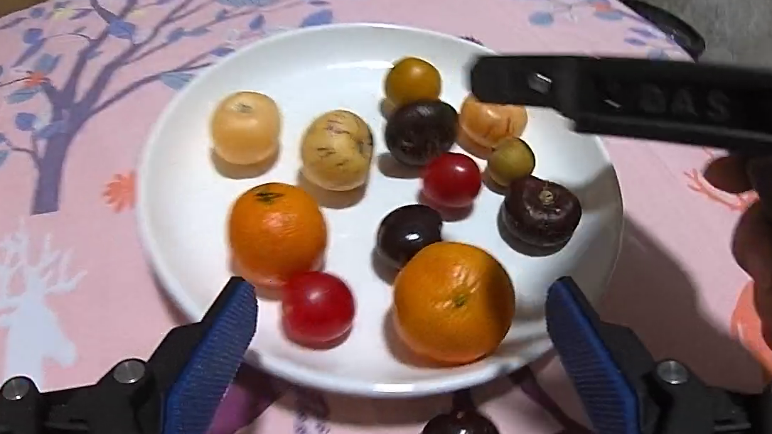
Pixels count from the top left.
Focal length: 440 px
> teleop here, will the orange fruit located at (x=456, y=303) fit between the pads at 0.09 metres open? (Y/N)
Y
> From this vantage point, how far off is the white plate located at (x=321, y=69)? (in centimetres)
30 centimetres
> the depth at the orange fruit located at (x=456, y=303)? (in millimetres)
147 millimetres
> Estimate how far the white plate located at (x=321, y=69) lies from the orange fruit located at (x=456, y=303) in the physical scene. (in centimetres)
21 centimetres
